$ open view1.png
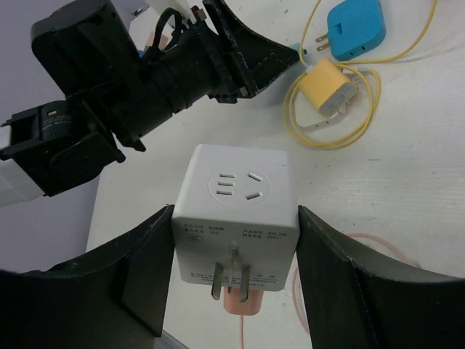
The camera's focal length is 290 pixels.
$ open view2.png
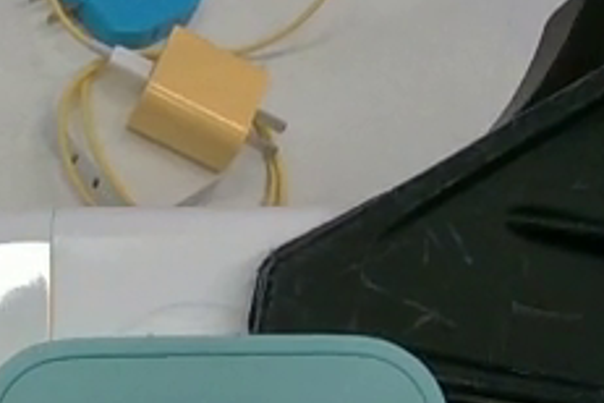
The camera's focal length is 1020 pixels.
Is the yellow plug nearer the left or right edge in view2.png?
Left
